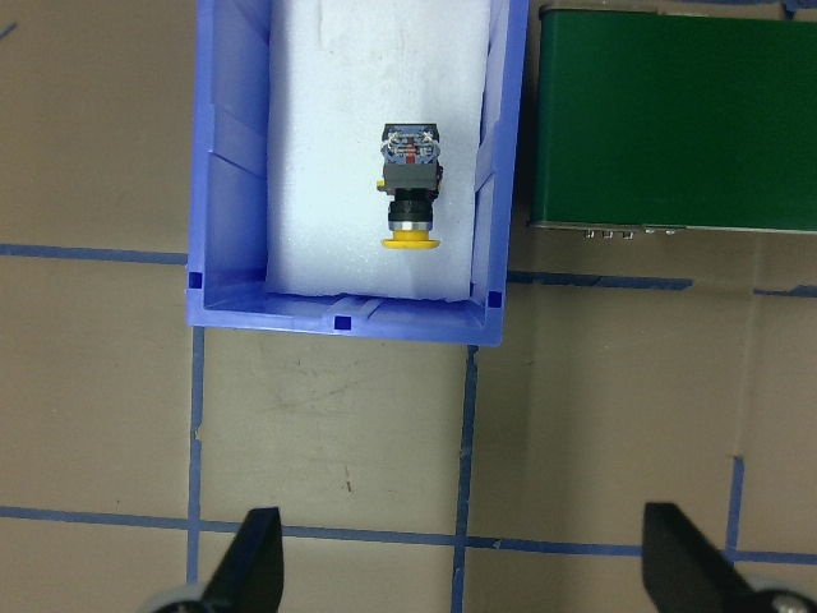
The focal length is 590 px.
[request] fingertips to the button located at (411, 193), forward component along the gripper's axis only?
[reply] 22.4 cm
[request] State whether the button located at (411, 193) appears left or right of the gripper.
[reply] left
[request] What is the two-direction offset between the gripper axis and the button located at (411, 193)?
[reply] left 1.4 cm; up 10.5 cm
